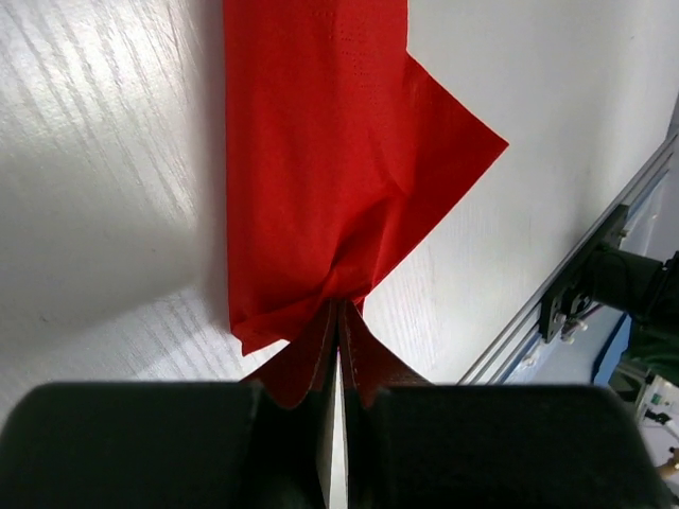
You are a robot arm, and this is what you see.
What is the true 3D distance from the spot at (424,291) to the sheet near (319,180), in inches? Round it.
Roughly 5 inches in a straight line.
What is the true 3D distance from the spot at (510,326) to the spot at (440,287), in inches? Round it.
Roughly 6 inches in a straight line.
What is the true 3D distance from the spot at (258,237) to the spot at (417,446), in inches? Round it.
Roughly 5 inches in a straight line.
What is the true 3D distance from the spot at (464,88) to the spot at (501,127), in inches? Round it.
Roughly 2 inches in a straight line.
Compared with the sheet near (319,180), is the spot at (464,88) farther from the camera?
yes
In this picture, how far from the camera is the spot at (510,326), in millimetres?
It's 376 millimetres away.
